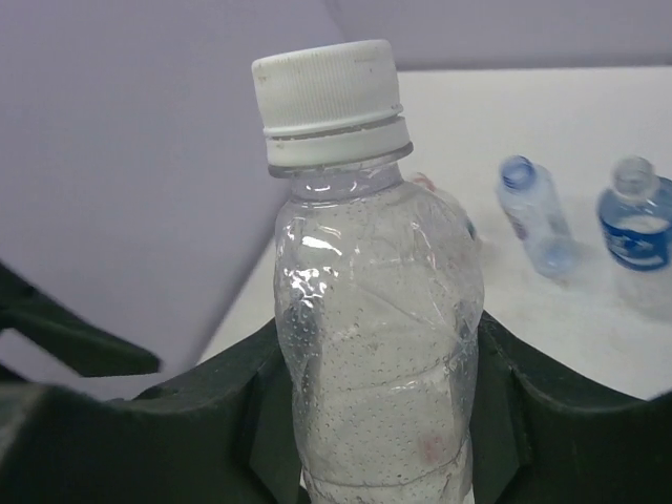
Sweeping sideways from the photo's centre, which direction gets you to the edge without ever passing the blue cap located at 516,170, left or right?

left

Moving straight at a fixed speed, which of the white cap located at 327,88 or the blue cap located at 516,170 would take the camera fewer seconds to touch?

the white cap

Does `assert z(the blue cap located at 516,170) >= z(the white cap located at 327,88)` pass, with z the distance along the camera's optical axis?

yes

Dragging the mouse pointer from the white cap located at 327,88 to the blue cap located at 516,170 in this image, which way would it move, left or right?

right

